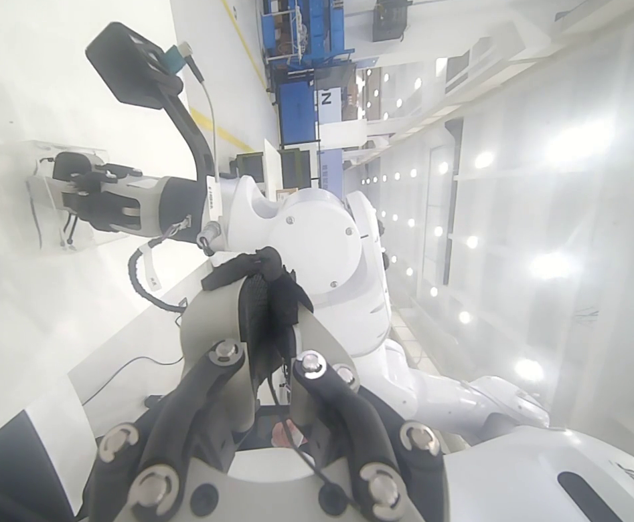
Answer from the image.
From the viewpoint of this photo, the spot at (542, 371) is 4.64 metres away.
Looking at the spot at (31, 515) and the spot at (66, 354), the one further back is the spot at (31, 515).
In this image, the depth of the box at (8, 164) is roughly 0.23 metres.
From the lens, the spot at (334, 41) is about 4.95 metres away.
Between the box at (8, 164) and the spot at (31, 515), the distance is 0.63 metres.
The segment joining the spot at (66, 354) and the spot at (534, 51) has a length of 6.16 metres.
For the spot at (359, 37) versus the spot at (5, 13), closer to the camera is the spot at (5, 13).
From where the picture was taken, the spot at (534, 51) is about 4.76 metres away.
